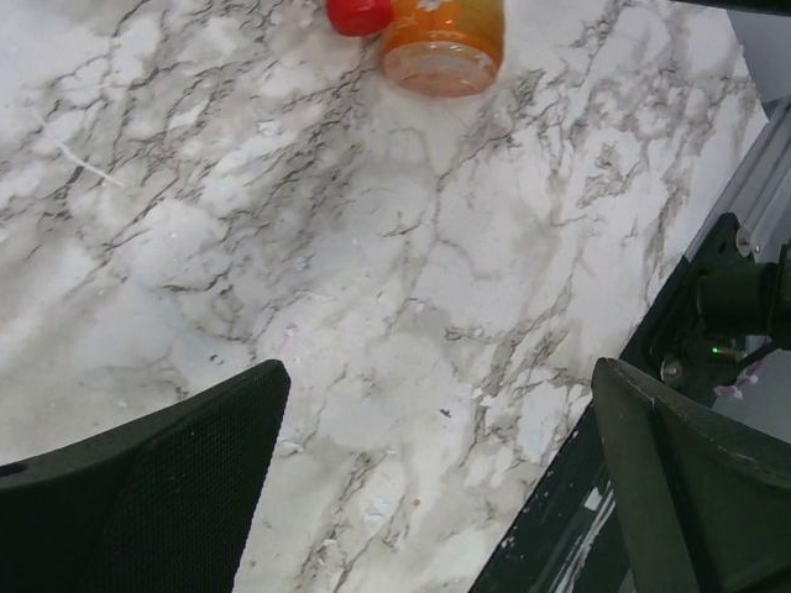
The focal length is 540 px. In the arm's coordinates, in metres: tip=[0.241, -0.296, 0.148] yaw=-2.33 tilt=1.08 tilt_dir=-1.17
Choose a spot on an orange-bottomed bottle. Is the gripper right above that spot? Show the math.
Orange-bottomed bottle: pixel (443, 43)
Going straight down, the gripper lands at: (276, 357)
Gap right in the picture ≈ 0.058 m
Gap up in the picture ≈ 0.151 m
Picture right, in the arm's axes = (cos(yaw), sin(yaw)) = (cos(-2.33), sin(-2.33)) = (-0.688, -0.725)
Picture up, in the arm's axes = (-sin(yaw), cos(yaw)) = (0.725, -0.688)
Move = gap right × picture right + gap up × picture up = 0.058 × (-0.688, -0.725) + 0.151 × (0.725, -0.688) = (0.070, -0.146) m
Goal = tip + move = (0.241, -0.296) + (0.070, -0.146) = (0.311, -0.442) m
Distance to move = √(0.070² + (-0.146)²) = 0.162 m
Lined up (within 0.02 m)? 0.162 ≥ 0.02, so no
